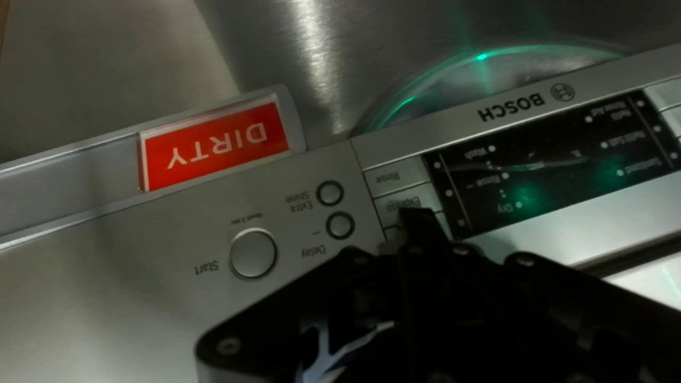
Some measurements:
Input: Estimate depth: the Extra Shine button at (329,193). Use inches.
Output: About 7.2 inches from the camera.
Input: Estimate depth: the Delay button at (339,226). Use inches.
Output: About 7.0 inches from the camera.
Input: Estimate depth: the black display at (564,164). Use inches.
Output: About 7.3 inches from the camera.
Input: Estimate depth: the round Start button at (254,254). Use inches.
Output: About 6.9 inches from the camera.
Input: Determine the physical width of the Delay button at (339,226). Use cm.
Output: Around 1.3 centimetres across.
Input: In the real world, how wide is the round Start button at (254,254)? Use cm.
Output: Looks like 2.2 centimetres.
